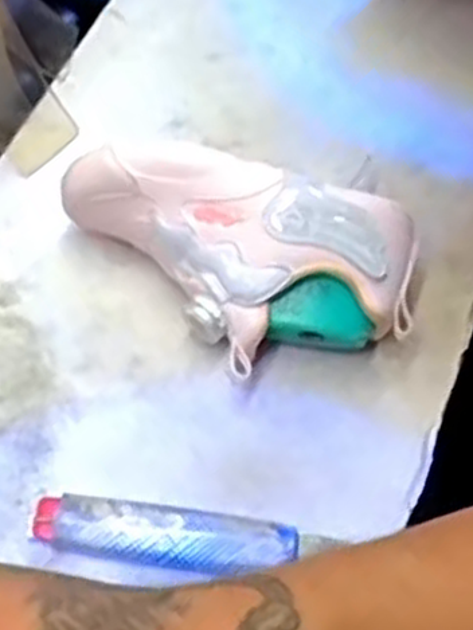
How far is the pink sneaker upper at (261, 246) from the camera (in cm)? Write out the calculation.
Endpoints: (63, 209), (409, 307)
Actual size ≈ 18.4 cm
Size in the image = √((409 − 63)² + (307 − 209)²) = 360 px
Focal length ≈ 1000 px
Distance from the camera = focal length × actual size / size in the image = 1000 × 18.4 / 360 = 51.1 cm
